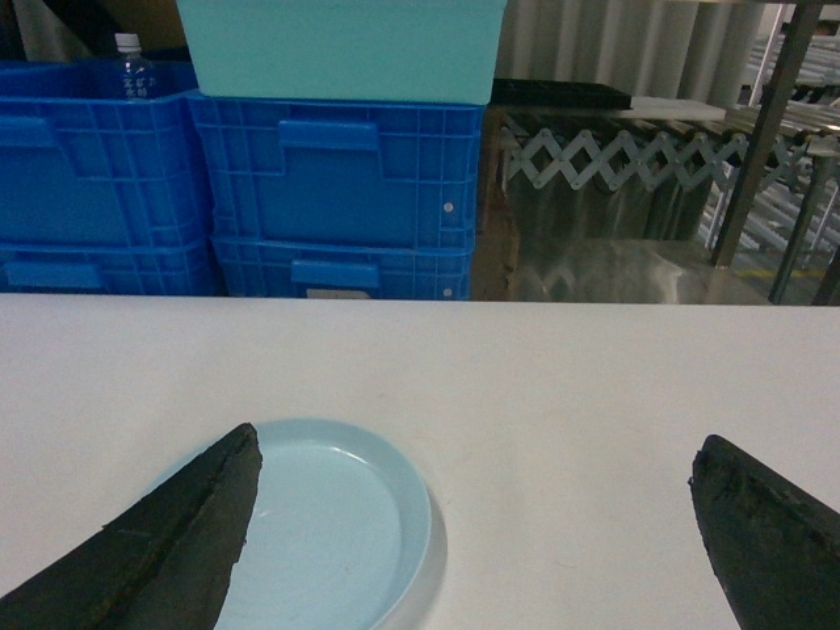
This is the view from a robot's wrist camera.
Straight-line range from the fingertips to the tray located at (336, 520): 26.4 centimetres.
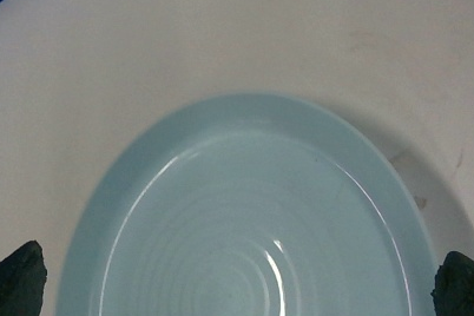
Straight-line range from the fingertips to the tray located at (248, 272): 10.5 centimetres.
